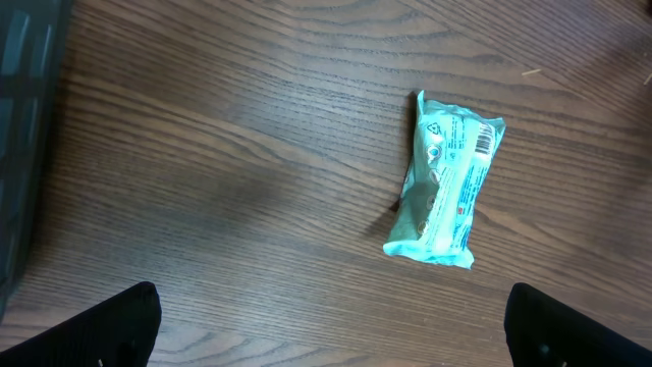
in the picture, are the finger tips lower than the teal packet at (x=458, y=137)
Yes.

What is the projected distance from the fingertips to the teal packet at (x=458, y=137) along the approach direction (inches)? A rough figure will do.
About 6 inches along the axis.

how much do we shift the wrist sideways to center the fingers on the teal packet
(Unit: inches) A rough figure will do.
Maybe 4 inches right.

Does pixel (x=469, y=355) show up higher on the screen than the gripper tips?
No.

